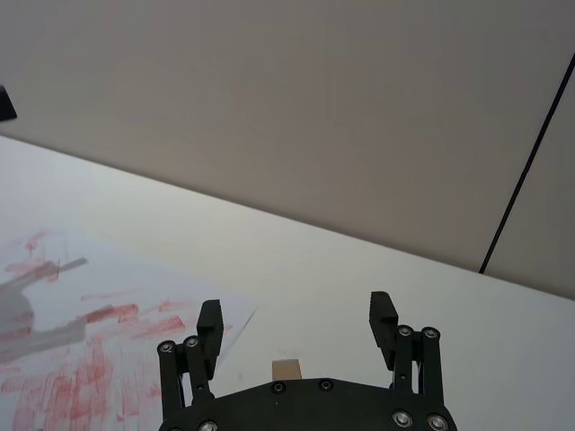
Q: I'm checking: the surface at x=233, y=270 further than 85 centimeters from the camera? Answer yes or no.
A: no
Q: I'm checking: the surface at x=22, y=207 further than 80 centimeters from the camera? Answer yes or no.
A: no
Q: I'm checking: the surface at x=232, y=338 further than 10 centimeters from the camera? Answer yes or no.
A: yes
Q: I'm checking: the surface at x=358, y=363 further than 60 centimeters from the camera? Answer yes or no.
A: no
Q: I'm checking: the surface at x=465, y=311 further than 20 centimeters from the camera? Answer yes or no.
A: yes
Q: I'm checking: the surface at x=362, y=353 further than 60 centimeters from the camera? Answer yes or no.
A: no
